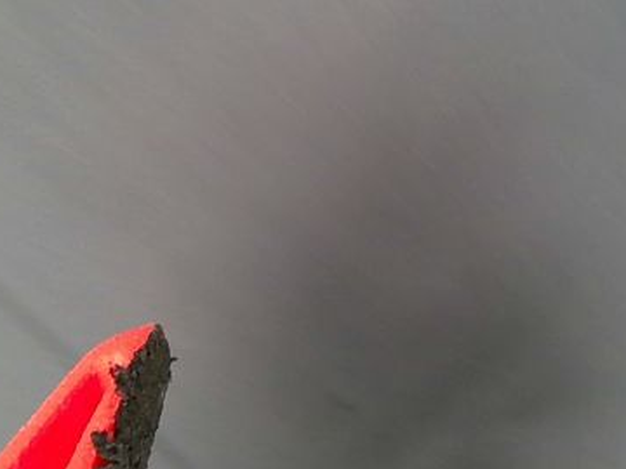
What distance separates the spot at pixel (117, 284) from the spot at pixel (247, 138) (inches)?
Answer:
approx 2.2 in
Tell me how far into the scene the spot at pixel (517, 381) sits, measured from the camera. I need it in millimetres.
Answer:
Roughly 206 mm.
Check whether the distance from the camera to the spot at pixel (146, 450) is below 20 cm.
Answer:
yep
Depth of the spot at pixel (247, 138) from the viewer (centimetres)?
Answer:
Estimated at 19.1 cm.
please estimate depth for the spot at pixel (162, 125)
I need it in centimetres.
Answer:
The depth is 18.9 cm.
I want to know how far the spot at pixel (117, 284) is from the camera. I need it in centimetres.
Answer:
The depth is 19.7 cm.
